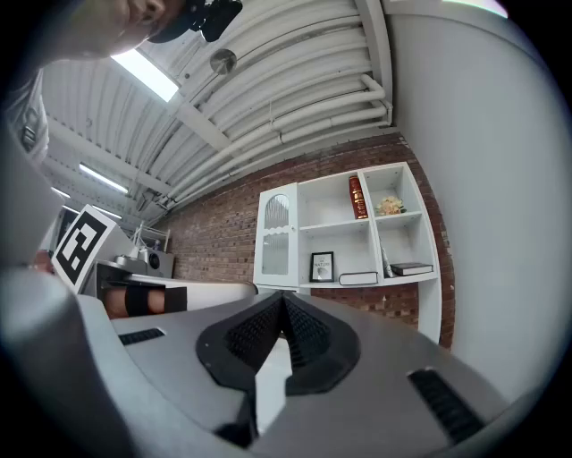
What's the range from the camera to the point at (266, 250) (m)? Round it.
0.8

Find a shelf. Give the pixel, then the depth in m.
(345, 229), 0.8 m

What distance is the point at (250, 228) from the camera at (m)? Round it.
1.4

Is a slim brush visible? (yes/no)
no

